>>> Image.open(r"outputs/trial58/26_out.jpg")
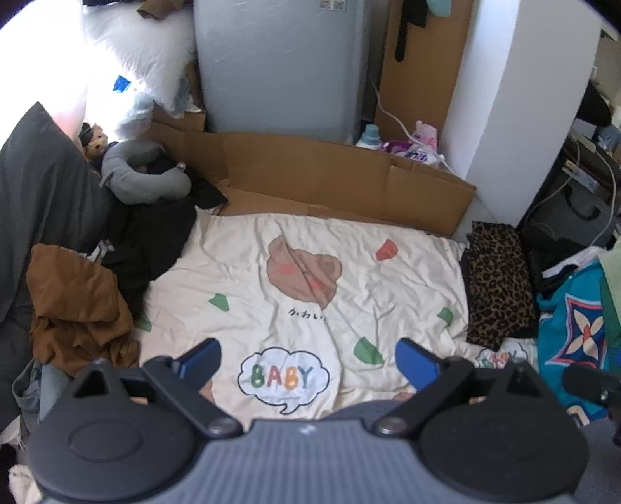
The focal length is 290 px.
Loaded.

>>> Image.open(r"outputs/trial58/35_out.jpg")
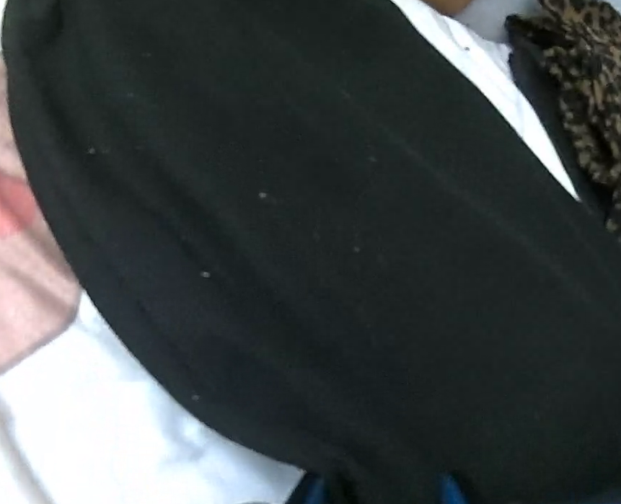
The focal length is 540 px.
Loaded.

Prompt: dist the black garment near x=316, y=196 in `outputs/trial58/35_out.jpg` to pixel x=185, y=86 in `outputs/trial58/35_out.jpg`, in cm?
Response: 8.6

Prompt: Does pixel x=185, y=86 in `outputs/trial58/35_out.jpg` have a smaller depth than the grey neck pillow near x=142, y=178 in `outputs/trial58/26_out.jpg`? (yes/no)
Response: yes

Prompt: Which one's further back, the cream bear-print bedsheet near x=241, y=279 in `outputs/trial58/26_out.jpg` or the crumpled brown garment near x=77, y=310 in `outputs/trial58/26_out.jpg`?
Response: cream bear-print bedsheet

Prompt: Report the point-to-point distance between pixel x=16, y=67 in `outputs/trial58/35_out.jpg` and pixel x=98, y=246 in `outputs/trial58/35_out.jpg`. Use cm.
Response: 12.3

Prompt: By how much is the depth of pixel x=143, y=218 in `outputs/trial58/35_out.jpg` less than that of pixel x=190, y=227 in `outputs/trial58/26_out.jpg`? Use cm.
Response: 48.4

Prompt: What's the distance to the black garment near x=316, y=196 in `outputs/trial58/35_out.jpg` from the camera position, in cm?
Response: 24.4

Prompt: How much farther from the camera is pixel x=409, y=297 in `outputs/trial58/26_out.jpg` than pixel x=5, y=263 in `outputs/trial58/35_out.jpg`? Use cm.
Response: 44.8

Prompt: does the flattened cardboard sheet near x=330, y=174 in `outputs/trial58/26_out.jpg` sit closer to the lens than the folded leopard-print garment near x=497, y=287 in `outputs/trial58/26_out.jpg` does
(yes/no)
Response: no

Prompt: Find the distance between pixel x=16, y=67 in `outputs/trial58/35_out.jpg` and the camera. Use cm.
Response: 23.6

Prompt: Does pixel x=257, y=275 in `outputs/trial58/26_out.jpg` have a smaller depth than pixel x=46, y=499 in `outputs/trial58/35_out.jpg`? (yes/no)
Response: no

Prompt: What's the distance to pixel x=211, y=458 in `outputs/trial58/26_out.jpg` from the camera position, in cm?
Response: 4.6

